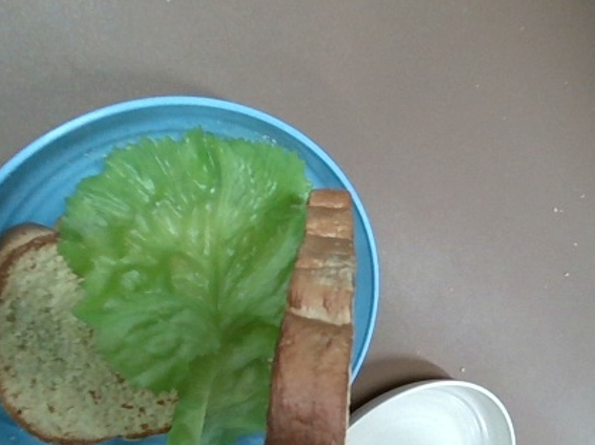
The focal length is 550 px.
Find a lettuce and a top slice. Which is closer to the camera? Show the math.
Lettuce: pixel (184, 293), depth ≈ 19.0 cm
Top slice: pixel (311, 393), depth ≈ 12.2 cm
Comparison: 12.2 < 19.0
Closer: top slice
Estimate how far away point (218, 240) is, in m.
0.191
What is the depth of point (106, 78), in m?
0.229
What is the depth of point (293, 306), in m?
0.136
